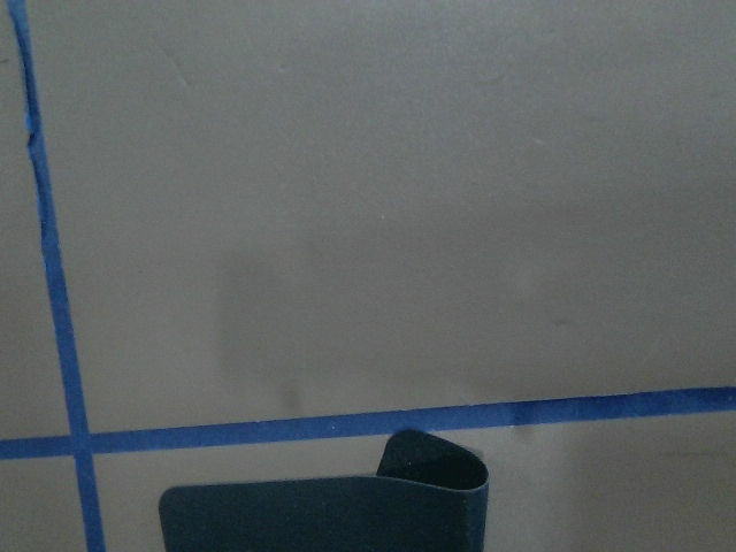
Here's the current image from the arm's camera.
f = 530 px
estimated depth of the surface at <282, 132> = 0.227 metres
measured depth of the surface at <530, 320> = 0.217 metres
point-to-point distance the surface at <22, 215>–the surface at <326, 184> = 0.148 metres
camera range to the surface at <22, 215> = 0.251 metres
